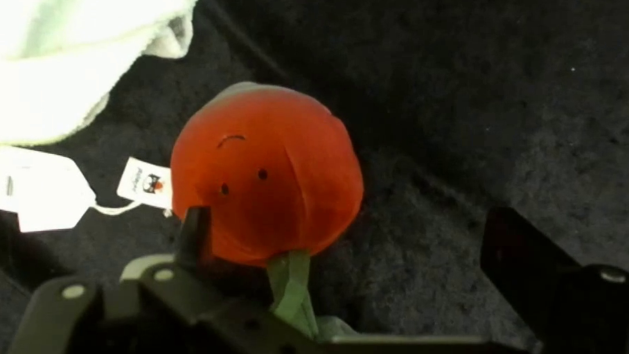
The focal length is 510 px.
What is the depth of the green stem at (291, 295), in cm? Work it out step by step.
Real size ~ 1.4 cm
Opposite edges: (273, 298), (309, 293)
Size in the image = sqrt((309 - 273)**2 + (298 - 293)**2) = 36 px
Depth = focal length * real size / size in the image = 510 * 1.4 / 36 = 19.8 cm
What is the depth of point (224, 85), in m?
0.242
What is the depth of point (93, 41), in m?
0.167
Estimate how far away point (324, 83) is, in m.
0.244
